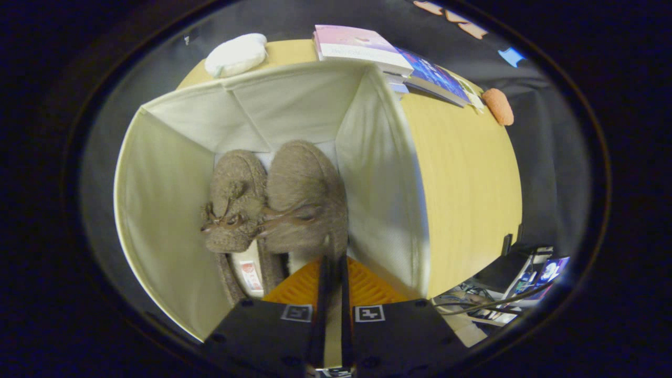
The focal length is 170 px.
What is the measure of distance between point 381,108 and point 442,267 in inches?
13.10

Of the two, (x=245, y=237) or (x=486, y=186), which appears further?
(x=486, y=186)

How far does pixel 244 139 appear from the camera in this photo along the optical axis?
158mm

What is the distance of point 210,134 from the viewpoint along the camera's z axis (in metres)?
0.130

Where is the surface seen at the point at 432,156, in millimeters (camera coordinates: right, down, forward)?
(176, -87, 289)

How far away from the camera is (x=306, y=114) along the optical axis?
13.6cm

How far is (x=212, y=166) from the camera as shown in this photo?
0.178 meters

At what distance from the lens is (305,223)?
0.142 meters

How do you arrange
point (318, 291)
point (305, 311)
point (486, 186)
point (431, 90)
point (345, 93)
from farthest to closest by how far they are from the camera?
1. point (486, 186)
2. point (431, 90)
3. point (345, 93)
4. point (318, 291)
5. point (305, 311)

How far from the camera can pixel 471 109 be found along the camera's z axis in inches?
14.80

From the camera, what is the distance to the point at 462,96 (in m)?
0.301

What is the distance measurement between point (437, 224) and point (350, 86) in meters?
0.281

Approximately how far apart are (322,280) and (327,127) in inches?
6.44

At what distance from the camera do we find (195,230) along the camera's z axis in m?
0.131

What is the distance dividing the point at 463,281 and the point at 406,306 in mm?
382

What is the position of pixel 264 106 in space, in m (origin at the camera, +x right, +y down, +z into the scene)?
(-0.060, -0.081, 0.110)

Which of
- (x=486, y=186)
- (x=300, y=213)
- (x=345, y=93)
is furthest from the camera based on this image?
(x=486, y=186)

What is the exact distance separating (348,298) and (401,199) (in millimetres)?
70

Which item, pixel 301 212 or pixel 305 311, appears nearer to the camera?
pixel 305 311

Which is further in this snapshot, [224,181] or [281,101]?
[224,181]

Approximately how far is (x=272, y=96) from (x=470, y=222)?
417 mm

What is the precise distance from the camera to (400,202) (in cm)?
8.6

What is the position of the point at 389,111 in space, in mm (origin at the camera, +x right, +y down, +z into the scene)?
(26, -52, 79)
